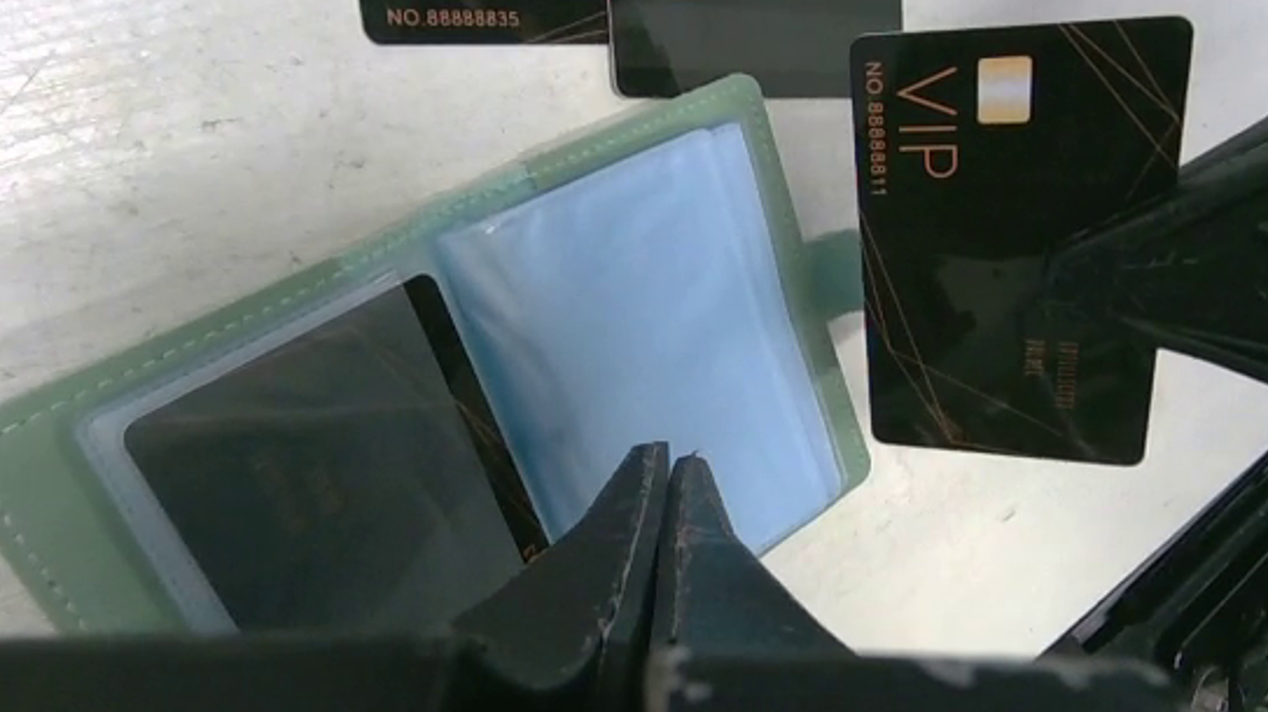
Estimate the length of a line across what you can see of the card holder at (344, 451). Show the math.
Actual span: about 15.9 cm
Edge pixels: (13, 565), (813, 292)
Span in the image = sqrt((813 - 13)^2 + (565 - 292)^2) = 845 px
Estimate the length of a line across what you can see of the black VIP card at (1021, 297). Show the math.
Actual span: about 8.0 cm
Edge pixels: (1021, 29), (1021, 454)
Span in the image = 454 - 29 = 425 px
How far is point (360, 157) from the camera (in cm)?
15.9
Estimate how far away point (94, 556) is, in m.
0.136
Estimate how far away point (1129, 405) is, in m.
0.167
